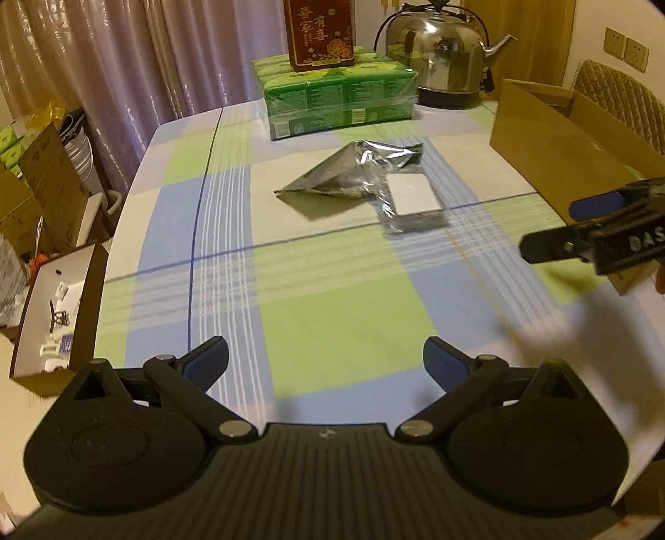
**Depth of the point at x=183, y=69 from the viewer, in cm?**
107

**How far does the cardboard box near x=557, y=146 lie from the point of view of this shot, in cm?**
30

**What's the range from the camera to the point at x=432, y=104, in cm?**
55

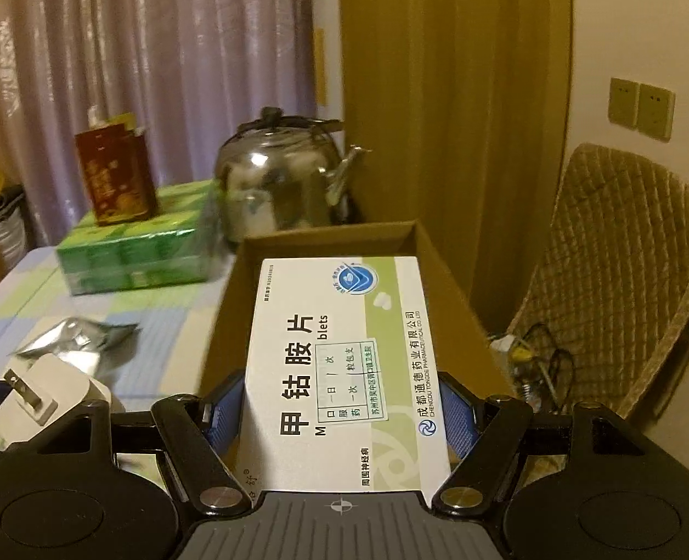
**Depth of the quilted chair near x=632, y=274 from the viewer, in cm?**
56

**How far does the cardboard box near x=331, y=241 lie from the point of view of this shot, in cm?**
48

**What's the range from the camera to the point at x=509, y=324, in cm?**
105

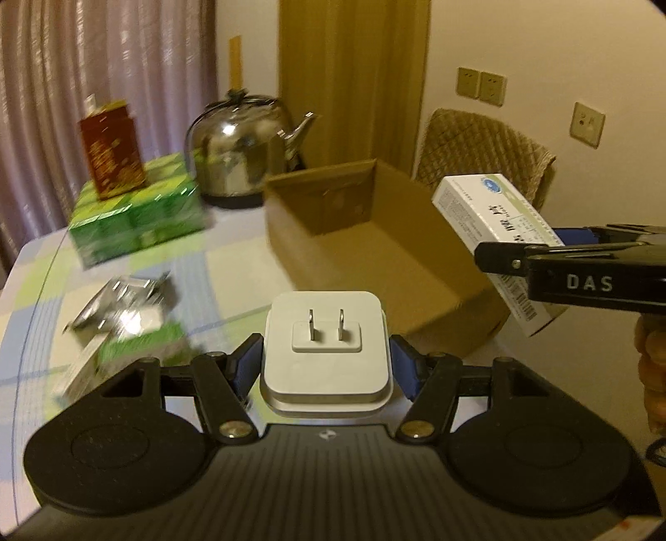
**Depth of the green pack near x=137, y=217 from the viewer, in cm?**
47

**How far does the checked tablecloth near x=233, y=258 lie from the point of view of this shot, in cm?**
50

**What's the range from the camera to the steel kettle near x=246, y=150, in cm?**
59

